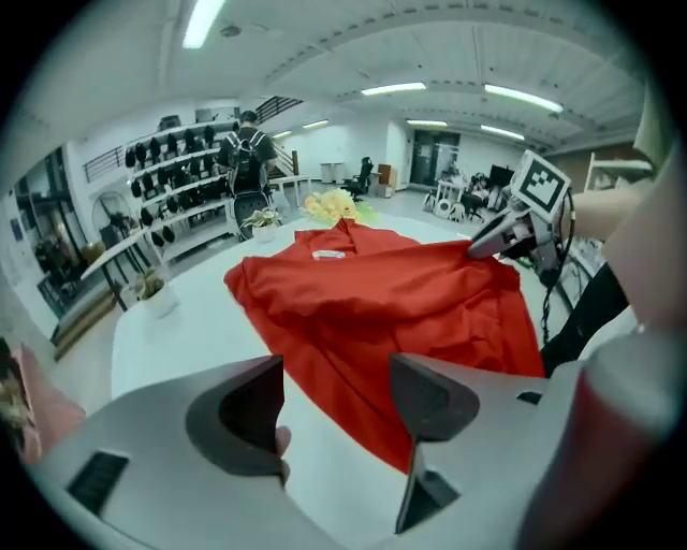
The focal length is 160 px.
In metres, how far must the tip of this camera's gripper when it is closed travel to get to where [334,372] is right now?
0.052

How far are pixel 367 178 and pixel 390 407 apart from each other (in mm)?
4132

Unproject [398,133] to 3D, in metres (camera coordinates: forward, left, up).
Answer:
(4.093, -1.932, 4.608)

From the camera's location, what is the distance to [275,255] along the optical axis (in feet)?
1.047

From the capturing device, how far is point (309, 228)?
0.455 m

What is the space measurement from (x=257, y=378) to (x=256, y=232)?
1.232 ft

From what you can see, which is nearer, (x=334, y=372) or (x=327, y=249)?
(x=334, y=372)

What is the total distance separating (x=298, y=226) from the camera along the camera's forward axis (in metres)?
0.471

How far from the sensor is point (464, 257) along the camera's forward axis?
0.782ft

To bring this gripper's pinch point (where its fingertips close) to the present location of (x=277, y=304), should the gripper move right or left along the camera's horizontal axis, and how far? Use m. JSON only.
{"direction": "left", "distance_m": 0.083}

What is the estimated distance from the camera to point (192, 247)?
2.227 metres

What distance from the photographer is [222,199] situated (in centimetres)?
207.3

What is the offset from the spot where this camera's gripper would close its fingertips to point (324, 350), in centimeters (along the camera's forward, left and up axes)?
(4.9, 2.3, -2.5)

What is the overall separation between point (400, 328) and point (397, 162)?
622.7cm

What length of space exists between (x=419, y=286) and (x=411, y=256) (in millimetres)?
65

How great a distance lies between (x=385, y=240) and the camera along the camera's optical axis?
0.317 m

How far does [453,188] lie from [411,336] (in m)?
4.327

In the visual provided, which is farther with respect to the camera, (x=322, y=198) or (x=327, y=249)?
(x=322, y=198)

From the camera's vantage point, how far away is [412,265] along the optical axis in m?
0.240

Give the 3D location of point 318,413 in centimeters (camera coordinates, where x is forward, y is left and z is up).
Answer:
(11.9, 1.9, -12.4)

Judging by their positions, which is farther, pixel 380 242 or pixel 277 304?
pixel 380 242

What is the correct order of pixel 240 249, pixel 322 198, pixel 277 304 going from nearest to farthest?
pixel 277 304 → pixel 240 249 → pixel 322 198

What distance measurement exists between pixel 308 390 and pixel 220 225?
3.221m

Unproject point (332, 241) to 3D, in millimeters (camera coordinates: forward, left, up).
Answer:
(342, 16, 73)

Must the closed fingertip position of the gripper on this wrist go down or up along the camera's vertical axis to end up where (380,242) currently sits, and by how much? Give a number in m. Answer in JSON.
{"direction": "up", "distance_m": 0.118}

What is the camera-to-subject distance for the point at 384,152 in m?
4.084

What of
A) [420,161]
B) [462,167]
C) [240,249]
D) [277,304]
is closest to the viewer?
[277,304]
